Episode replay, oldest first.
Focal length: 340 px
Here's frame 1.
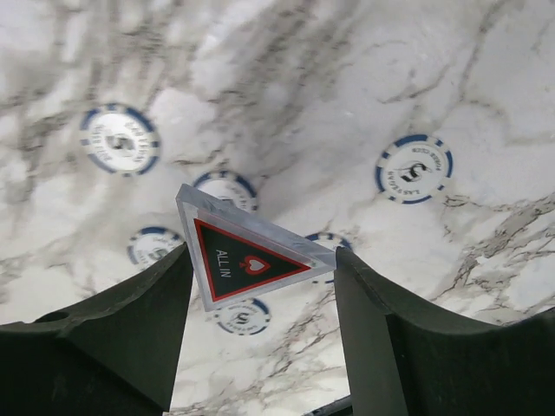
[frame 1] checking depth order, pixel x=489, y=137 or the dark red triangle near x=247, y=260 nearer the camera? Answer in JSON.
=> {"estimate": "dark red triangle near x=247, y=260"}
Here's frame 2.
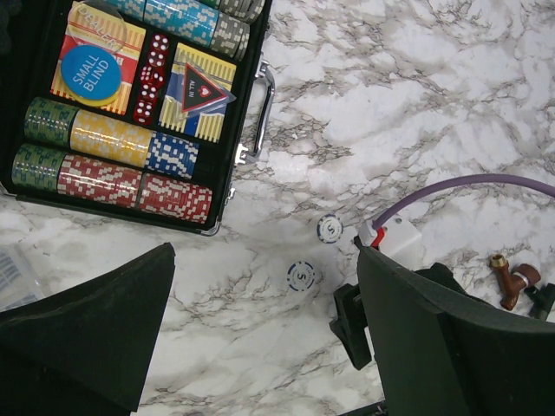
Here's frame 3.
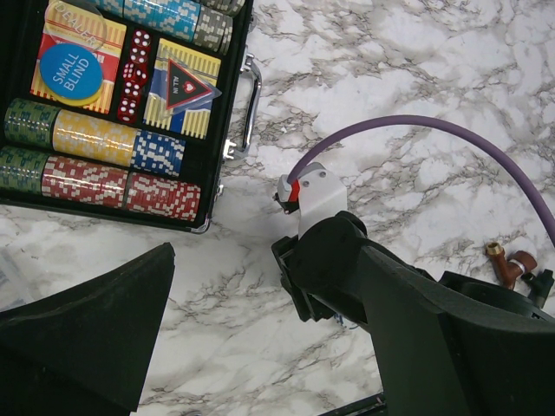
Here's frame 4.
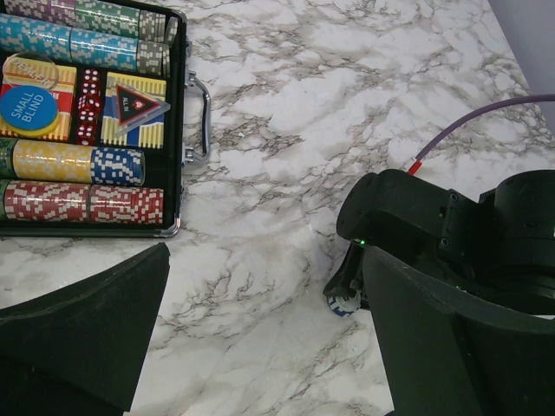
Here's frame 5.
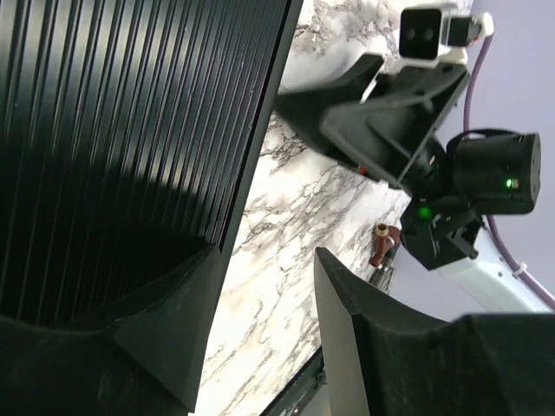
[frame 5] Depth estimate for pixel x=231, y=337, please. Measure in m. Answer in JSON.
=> {"estimate_m": 0.328}
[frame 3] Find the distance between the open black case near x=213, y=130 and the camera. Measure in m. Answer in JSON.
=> {"estimate_m": 0.375}
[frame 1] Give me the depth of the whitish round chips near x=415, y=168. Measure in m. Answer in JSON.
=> {"estimate_m": 0.182}
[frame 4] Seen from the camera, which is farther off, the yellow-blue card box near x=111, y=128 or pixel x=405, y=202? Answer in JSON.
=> {"estimate": "yellow-blue card box near x=111, y=128"}
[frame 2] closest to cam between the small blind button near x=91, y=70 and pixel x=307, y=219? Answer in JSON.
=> {"estimate": "small blind button near x=91, y=70"}
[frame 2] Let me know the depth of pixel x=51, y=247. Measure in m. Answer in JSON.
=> {"estimate_m": 0.344}
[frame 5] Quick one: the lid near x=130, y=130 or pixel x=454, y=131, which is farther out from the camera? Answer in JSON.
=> {"estimate": "pixel x=454, y=131"}
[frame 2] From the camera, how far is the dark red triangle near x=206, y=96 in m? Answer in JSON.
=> {"estimate_m": 0.360}
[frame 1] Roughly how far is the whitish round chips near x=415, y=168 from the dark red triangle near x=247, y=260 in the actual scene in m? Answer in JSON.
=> {"estimate_m": 0.104}
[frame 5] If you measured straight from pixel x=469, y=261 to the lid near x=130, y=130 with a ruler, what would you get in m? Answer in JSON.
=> {"estimate_m": 0.363}
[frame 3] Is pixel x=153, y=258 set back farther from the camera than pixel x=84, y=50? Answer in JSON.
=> {"estimate": false}
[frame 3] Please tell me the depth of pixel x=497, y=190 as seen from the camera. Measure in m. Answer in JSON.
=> {"estimate_m": 0.603}
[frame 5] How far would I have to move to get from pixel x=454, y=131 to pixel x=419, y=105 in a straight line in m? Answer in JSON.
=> {"estimate_m": 0.604}
